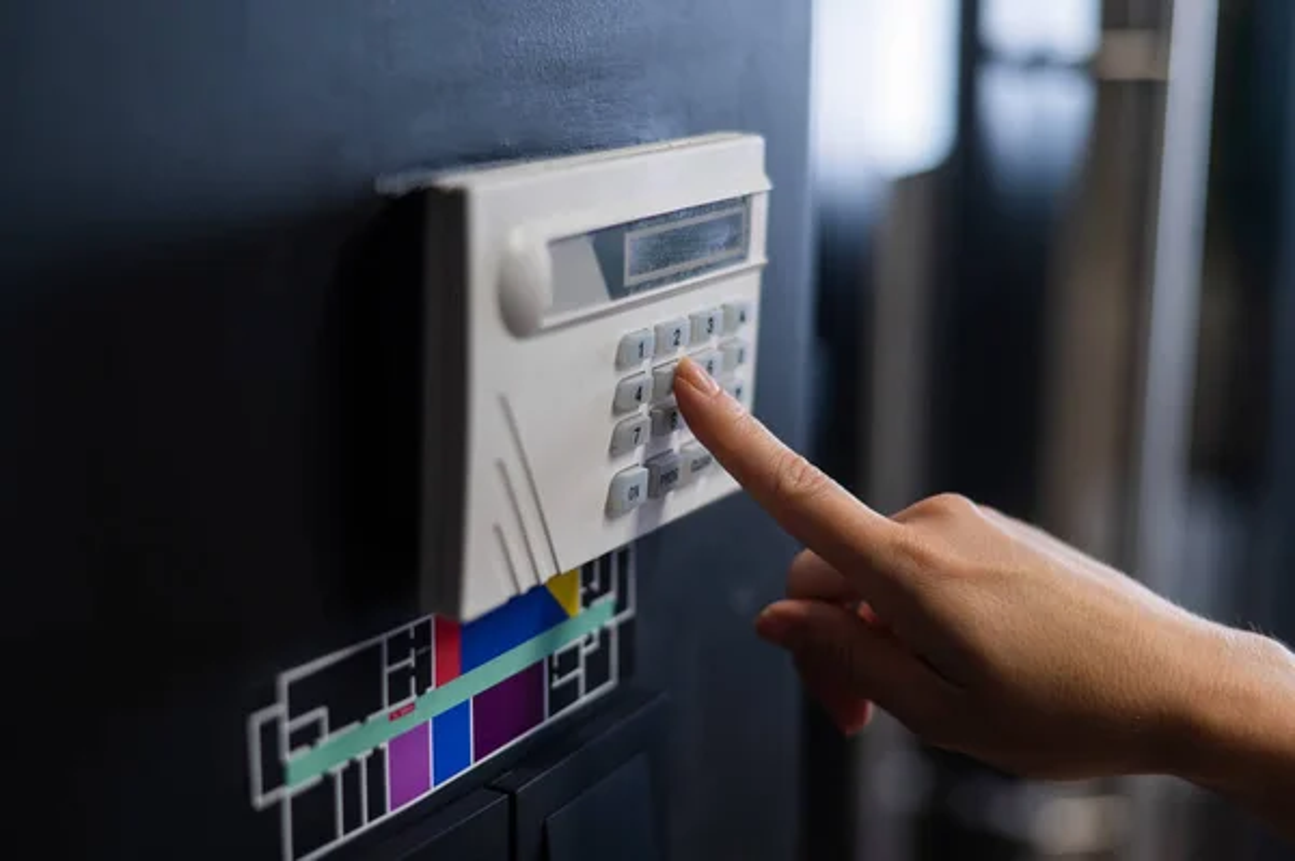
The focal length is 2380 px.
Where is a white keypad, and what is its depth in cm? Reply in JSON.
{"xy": [663, 411], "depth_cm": 72.4}
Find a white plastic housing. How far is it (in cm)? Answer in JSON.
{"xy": [553, 359], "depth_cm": 66.8}
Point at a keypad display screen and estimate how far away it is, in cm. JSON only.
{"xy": [648, 253], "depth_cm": 70.1}
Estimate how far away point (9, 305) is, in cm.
56.4
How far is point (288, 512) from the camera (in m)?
0.637
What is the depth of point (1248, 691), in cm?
78.3
